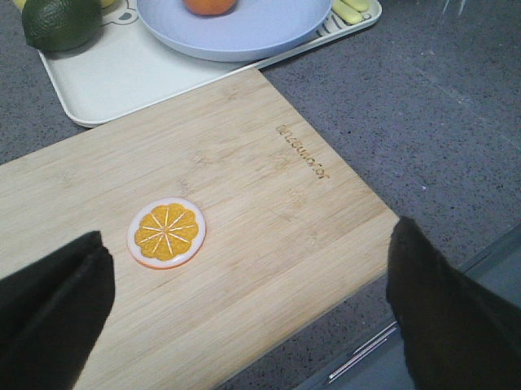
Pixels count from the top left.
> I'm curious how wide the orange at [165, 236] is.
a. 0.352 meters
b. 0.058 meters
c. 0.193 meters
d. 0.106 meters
b.
